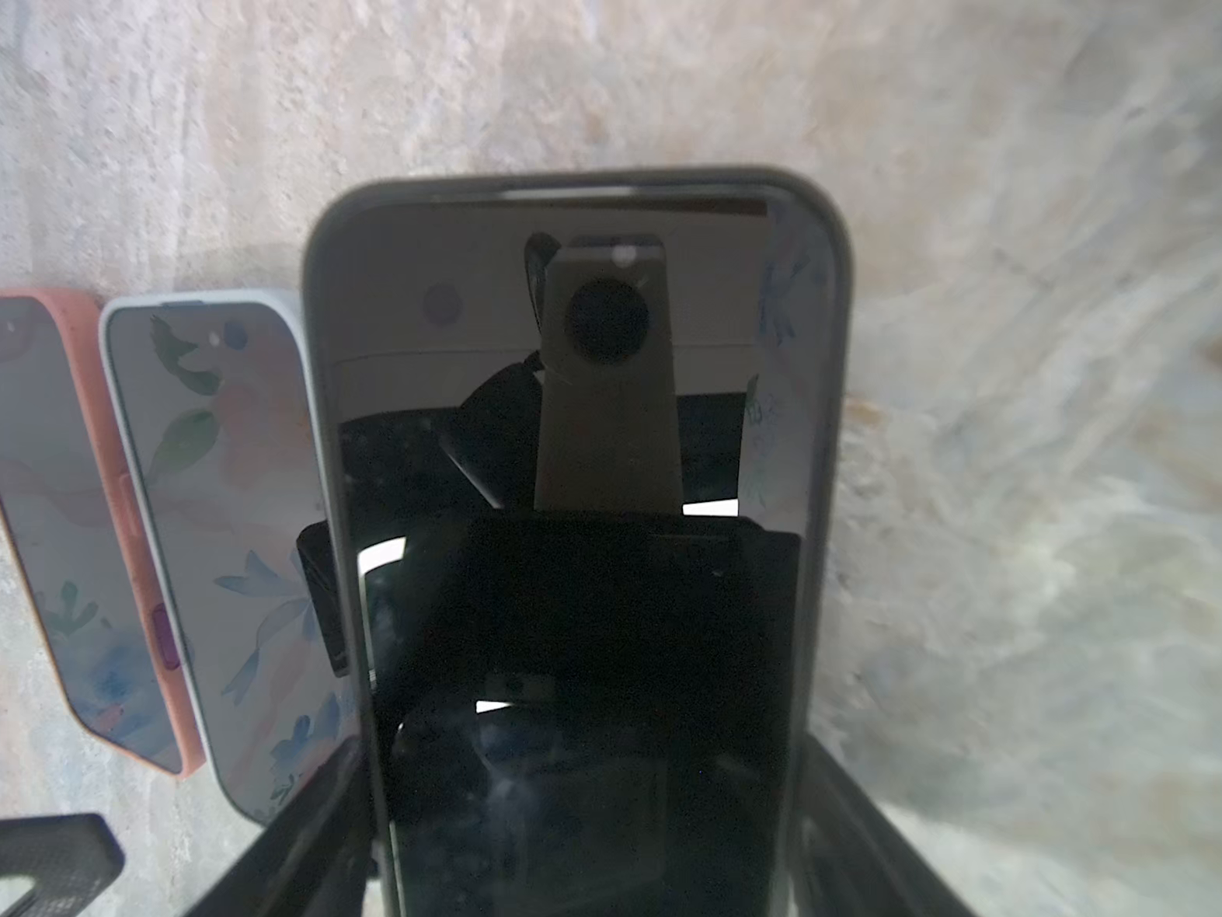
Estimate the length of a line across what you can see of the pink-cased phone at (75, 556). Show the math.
Actual span ≈ 14.9 cm
Endpoints: (12, 289), (121, 749)
Apparent span = √((121 - 12)² + (749 - 289)²) = 473 px
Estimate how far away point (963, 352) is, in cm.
7.3
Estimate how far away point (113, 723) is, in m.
0.186
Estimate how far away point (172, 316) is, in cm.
11.8
